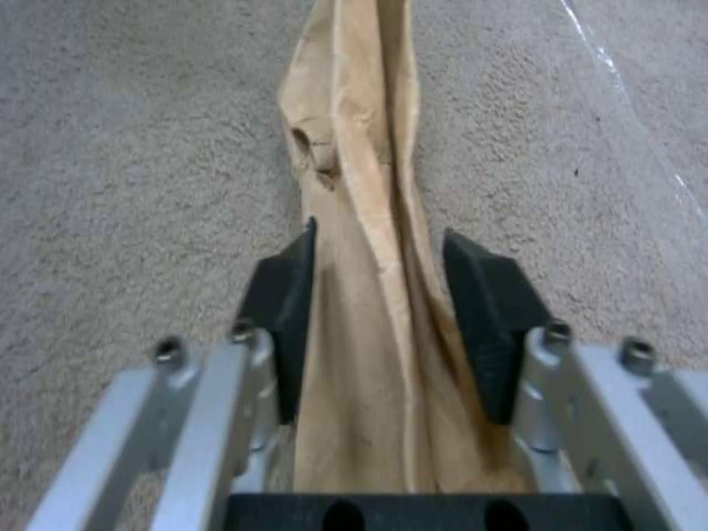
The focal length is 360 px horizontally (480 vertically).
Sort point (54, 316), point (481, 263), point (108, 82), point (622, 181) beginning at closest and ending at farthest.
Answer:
point (481, 263)
point (54, 316)
point (108, 82)
point (622, 181)

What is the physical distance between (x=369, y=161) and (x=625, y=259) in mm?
168

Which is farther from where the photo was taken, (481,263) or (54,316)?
(54,316)

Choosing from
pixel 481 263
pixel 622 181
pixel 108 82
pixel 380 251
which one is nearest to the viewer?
pixel 481 263

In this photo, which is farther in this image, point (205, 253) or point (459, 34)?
point (459, 34)

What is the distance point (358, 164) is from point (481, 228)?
0.095 metres

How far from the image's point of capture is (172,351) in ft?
0.262

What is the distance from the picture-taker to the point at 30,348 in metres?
0.140

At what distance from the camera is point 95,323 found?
14.8 cm

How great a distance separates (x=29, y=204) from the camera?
0.161 metres

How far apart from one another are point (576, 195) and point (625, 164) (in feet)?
0.157

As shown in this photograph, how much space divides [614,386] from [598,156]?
0.699ft

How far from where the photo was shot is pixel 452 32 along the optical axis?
259 millimetres

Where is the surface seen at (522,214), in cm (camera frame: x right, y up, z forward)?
(9.6, 2.2, 20.6)

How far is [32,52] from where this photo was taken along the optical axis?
193mm

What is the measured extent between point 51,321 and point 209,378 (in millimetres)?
121

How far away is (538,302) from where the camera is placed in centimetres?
9.2

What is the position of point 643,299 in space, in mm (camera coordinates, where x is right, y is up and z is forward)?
(160, -14, 197)

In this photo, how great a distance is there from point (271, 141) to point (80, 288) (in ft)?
0.333

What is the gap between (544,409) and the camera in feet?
0.270

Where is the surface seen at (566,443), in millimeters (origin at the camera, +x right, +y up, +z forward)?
(44, -28, 75)

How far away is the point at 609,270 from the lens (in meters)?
0.201

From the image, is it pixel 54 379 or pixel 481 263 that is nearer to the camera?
pixel 481 263
